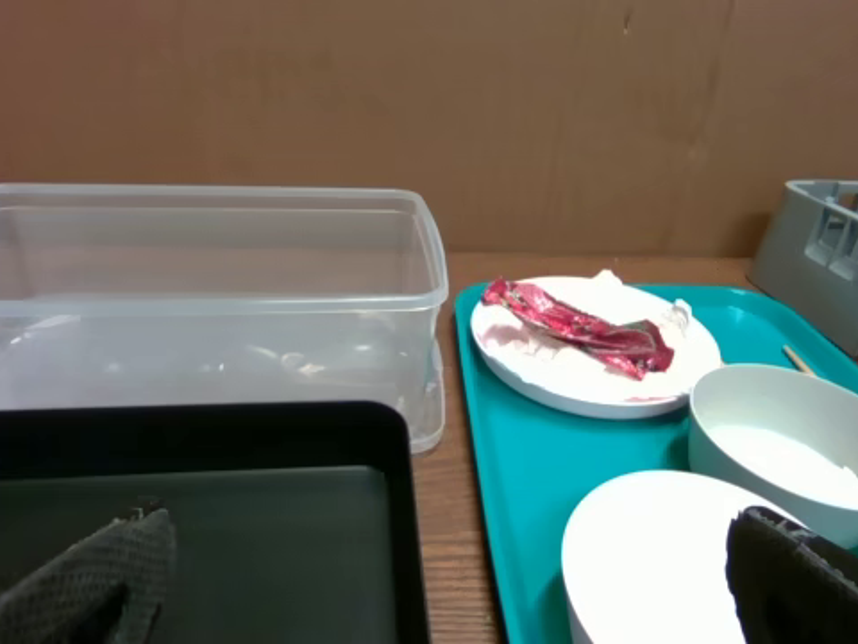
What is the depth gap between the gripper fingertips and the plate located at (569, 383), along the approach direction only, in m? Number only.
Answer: 0.272
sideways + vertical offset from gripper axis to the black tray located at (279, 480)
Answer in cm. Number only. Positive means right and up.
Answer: [-9.7, -14.8]
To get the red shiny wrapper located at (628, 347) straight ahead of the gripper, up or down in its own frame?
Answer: down
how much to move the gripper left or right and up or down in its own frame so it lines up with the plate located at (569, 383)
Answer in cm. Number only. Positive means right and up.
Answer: [+7.9, -14.2]
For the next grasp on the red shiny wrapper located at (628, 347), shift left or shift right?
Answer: right
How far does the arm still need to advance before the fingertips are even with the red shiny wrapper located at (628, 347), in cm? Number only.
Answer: 28.7
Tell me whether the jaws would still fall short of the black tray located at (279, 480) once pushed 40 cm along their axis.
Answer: No.
